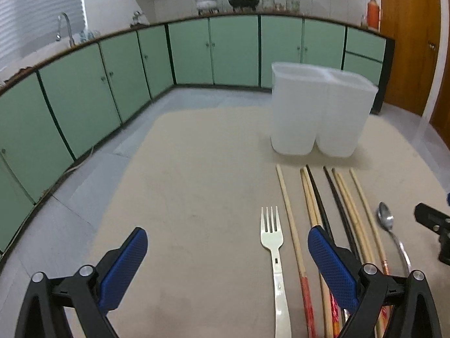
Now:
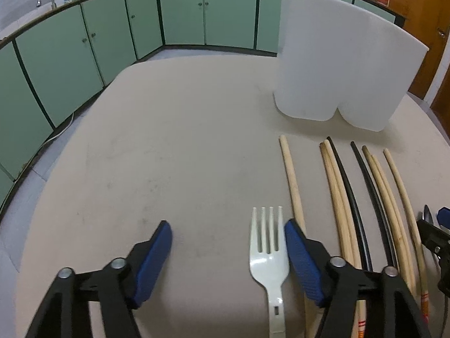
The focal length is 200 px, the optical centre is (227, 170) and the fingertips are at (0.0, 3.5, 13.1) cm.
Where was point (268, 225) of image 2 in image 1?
[270, 217]
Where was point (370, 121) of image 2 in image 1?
[338, 151]
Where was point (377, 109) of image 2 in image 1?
[343, 142]
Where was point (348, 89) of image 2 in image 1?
[319, 131]
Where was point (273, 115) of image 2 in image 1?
[270, 152]
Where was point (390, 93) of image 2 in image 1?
[350, 129]
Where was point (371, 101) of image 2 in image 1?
[337, 137]
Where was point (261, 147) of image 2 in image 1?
[263, 173]
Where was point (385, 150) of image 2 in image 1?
[350, 169]
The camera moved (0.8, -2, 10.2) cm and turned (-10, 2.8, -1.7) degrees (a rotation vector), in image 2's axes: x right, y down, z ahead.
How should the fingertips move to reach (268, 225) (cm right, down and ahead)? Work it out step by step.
In image 1: (270, 217)
Lens distortion: small
Corrected for the turn = (270, 217) rotated by (10, -2.8, 1.7) degrees = (258, 182)
Shift in y = 182 - 225 = -43 px
Pixels from centre = 182 - 170 = 12 px
Depth = (focal length * move down - pixels from centre * move ahead) / shift = (200 * (-2) - 12 * 10.2) / (-43) = (-400 - 122.4) / (-43) = -522.4 / (-43) = 12.1 cm
Right of the camera = (x - centre x) * depth / focal length = (268 - 227) * 12.1 / 200 = 2.5 cm
Down from the camera = (y - centre y) * depth / focal length = (225 - 170) * 12.1 / 200 = 3.3 cm
From the fingertips = (right, down, depth) - fingertips = (2.5, 3.3, 12.1) - (0.0, 3.5, 13.1) = (2.5, -0.2, -1.0) cm
Between the fingers? maybe
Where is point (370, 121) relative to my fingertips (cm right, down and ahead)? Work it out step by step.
In image 1: (338, 151)
Lens distortion: too large to triangulate
Depth by eye: about 17.0 cm
Right of the camera: about 15.3 cm
Down from the camera: about -5.2 cm
From the fingertips = (right, down, depth) - fingertips = (15.3, -5.2, 17.0) - (0.0, 3.5, 13.1) = (15.3, -8.7, 3.9) cm
Between the fingers? no
